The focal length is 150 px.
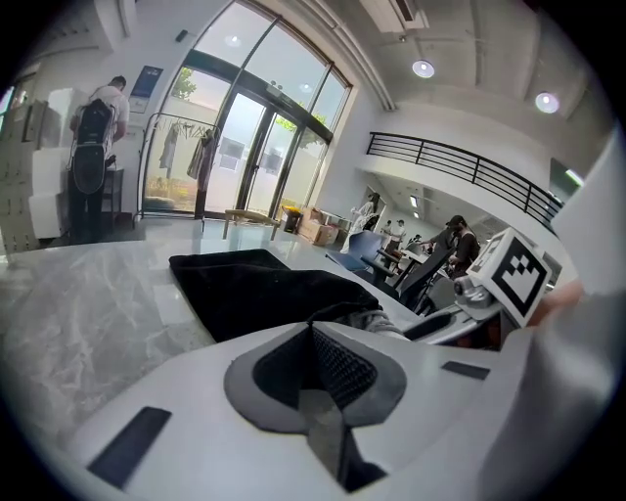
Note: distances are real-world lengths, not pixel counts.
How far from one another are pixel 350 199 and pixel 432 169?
246.2 centimetres

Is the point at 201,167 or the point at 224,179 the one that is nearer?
the point at 201,167

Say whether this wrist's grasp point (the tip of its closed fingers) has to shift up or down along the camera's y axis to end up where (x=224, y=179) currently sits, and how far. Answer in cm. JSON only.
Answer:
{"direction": "up", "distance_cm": 129.8}

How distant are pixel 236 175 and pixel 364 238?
2.395 m

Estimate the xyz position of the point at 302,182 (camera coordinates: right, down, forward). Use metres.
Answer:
(-0.152, -1.667, 3.399)

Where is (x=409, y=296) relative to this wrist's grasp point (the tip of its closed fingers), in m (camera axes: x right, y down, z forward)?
(0.655, 0.247, 0.732)

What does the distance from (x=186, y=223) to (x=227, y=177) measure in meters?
1.051

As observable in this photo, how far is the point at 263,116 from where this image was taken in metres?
2.037

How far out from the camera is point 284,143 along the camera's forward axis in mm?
2590

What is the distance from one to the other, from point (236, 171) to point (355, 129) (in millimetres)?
3235

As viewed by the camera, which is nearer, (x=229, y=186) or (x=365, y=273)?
(x=365, y=273)

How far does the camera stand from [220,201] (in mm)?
2362

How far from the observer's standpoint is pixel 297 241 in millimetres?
3099

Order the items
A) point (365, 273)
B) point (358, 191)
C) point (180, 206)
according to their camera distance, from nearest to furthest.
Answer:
point (365, 273), point (180, 206), point (358, 191)

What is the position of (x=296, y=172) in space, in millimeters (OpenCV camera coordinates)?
(-278, -1797, 3148)

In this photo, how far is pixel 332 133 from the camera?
10.193 feet

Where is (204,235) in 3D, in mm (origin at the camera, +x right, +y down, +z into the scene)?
(-1452, -215, 1806)

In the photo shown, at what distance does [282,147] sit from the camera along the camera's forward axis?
2.612 metres

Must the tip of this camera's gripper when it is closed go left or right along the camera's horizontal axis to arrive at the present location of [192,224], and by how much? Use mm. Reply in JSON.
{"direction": "left", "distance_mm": 1807}

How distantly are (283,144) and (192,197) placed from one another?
198.8cm

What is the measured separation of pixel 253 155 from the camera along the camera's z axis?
7.662 feet

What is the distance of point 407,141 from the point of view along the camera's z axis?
118.73 inches

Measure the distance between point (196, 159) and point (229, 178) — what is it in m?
0.719

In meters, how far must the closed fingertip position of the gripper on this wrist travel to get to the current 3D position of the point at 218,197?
2.899

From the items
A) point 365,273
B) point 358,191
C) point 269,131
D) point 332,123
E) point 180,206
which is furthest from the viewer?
point 358,191

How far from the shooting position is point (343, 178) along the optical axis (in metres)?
3.809

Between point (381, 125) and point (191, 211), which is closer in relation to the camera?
point (191, 211)
